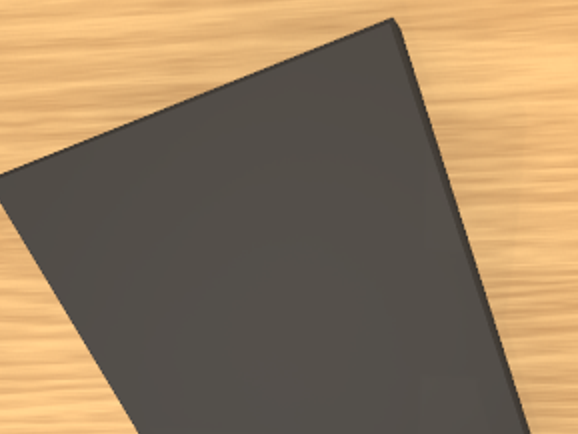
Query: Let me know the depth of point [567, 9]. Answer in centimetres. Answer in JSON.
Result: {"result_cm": 14}
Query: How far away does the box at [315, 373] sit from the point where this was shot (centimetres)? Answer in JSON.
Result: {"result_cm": 13}
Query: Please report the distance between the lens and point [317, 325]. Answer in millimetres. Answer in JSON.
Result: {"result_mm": 129}
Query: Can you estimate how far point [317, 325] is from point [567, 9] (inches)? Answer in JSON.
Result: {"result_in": 4}
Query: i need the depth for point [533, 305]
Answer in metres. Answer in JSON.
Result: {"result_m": 0.16}
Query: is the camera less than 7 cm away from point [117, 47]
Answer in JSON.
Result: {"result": false}
